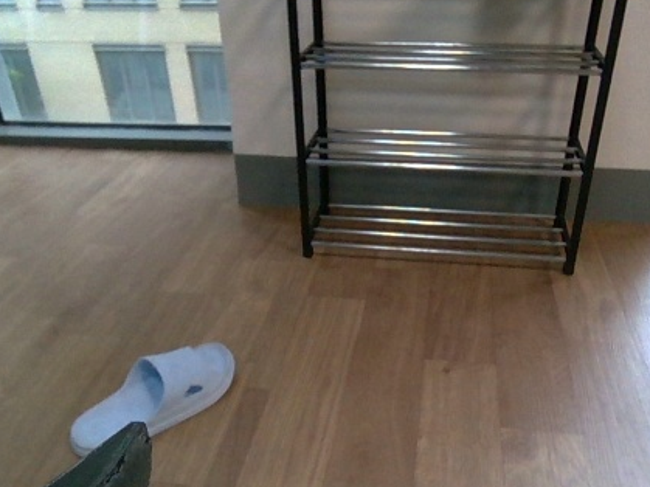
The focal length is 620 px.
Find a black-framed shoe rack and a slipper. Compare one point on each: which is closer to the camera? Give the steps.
Black-framed shoe rack: at (404, 230), depth: about 133.7 cm
Slipper: at (172, 385), depth: about 82.0 cm
Compare the depths: 82.0 < 133.7
Closer to the camera: slipper
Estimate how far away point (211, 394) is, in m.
0.86
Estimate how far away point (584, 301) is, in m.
1.08
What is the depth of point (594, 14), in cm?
115.6
